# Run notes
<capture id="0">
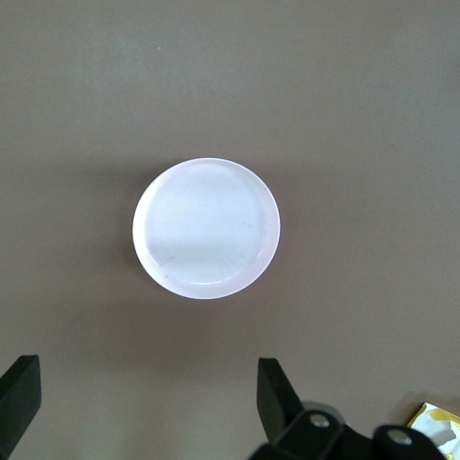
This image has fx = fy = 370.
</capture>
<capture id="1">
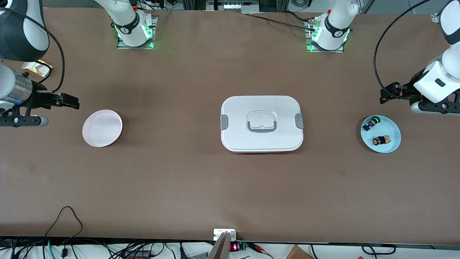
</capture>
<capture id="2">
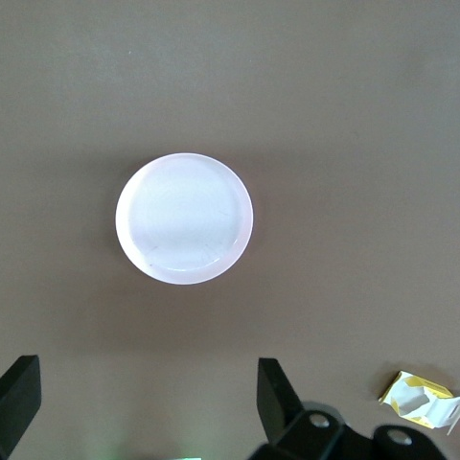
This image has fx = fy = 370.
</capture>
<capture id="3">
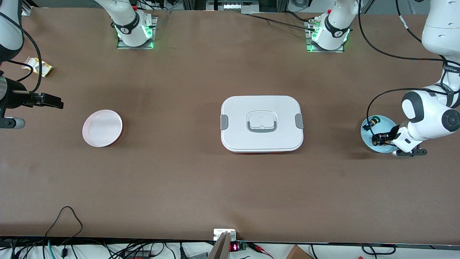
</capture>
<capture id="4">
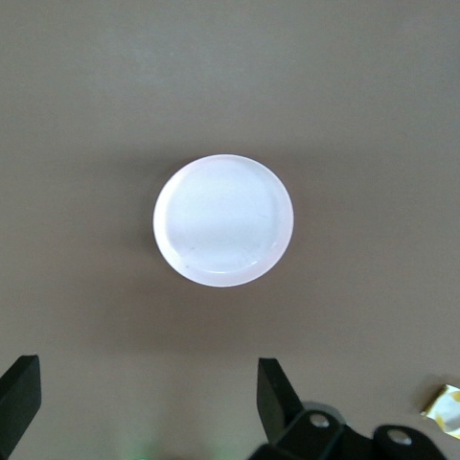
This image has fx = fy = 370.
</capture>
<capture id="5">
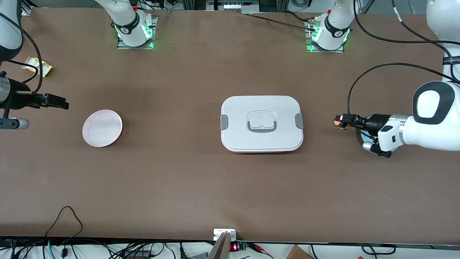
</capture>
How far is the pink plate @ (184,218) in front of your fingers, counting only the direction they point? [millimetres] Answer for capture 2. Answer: 357
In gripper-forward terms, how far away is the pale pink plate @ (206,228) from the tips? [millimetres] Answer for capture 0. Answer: 320
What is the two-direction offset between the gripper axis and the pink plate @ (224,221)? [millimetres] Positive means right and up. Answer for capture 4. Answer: (80, 33)
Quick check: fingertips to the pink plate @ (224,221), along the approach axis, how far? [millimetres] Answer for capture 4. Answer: 351
